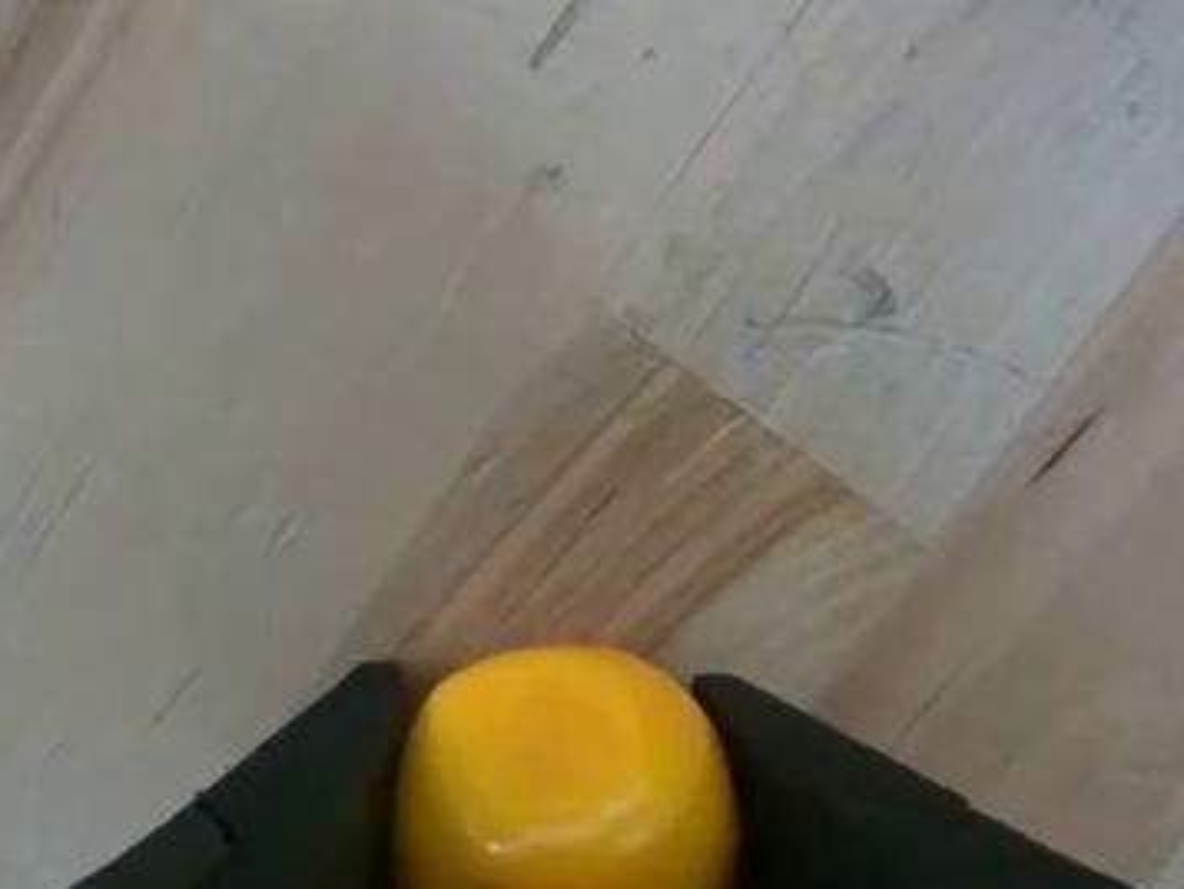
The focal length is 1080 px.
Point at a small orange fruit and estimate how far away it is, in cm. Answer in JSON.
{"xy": [565, 824], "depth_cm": 7.8}
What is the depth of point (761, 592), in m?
0.104
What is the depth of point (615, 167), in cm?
9.6
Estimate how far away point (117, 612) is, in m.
0.104
